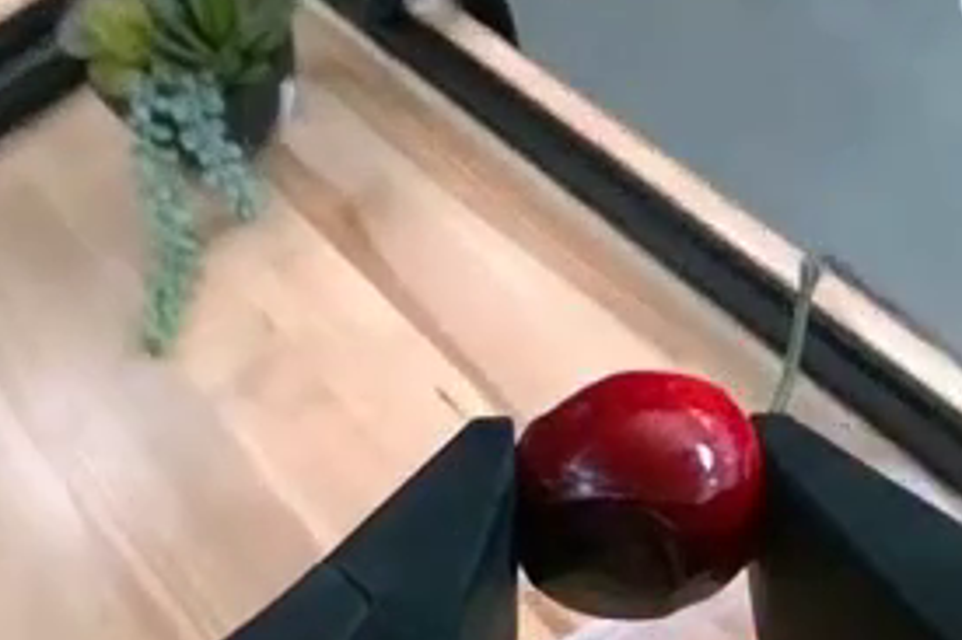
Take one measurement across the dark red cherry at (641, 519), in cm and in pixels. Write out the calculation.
Real size ≈ 2.1 cm
Endpoints: (641, 372), (641, 617)
Size in the image = 617 − 372 = 245 px
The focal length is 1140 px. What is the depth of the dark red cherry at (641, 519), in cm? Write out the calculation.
Depth = focal length × real size / size in the image = 1140 × 2.1 / 245 = 9.8 cm
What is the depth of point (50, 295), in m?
0.551
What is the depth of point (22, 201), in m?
0.593
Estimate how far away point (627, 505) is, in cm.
9.4
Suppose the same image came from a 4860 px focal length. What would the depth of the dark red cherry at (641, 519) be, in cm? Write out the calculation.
Depth = focal length × real size / size in the image = 4860 × 2.1 / 245 = 41.7 cm
